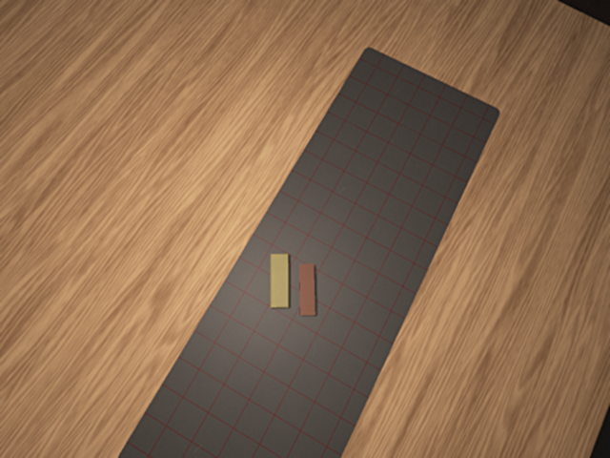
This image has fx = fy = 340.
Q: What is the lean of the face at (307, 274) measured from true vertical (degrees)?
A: About 90 degrees
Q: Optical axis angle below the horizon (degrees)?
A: About 76 degrees
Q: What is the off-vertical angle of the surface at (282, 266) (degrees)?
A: About 89 degrees
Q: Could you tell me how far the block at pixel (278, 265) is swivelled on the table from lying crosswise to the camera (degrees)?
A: About 89 degrees
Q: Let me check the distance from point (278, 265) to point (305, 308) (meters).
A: About 0.063 m
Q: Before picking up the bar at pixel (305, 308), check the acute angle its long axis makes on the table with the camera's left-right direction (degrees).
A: About 89 degrees
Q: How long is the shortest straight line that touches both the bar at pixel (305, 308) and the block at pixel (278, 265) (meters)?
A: About 0.013 m
